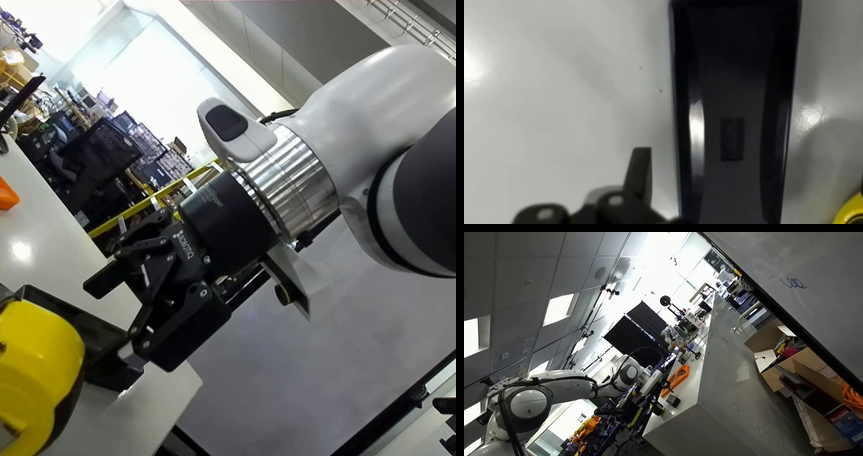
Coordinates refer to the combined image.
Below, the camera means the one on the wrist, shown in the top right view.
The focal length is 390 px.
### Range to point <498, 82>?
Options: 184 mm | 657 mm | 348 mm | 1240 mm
184 mm

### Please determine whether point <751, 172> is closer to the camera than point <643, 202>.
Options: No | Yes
No

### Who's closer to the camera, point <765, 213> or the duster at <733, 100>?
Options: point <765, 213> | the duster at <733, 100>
the duster at <733, 100>

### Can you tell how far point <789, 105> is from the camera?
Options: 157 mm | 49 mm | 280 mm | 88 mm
157 mm

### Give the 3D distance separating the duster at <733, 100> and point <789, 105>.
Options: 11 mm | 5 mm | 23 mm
23 mm

